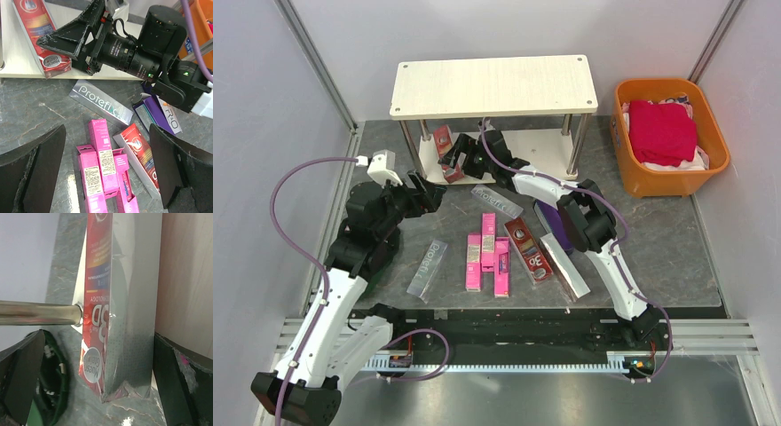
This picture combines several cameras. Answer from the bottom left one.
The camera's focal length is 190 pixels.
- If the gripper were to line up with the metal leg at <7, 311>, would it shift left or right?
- left
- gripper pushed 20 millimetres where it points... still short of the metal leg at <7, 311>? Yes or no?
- yes
